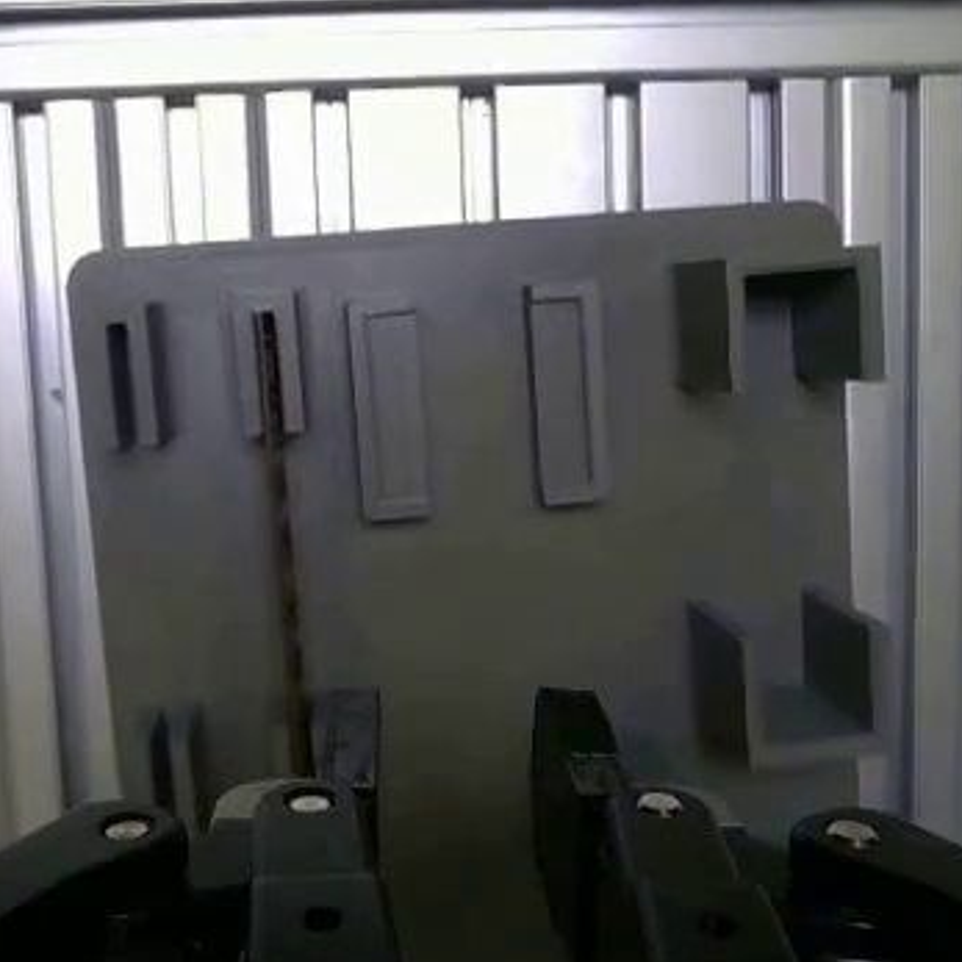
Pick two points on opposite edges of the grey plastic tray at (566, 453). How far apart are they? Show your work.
Real size ≈ 20.3 cm
Edges: (106, 634), (847, 580)
Size in pixels = √((847 − 106)² + (634 − 580)²) = 743 px
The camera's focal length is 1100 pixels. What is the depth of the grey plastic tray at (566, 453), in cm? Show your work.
Depth = focal length × real size ÷ size in pixels = 1100 × 20.3 ÷ 743 = 30.1 cm
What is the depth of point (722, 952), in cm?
8.1
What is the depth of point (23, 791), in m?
0.302
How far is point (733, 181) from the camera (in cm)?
29.7
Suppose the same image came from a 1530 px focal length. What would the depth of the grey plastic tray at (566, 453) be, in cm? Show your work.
Depth = focal length × real size ÷ size in pixels = 1530 × 20.3 ÷ 743 = 41.8 cm
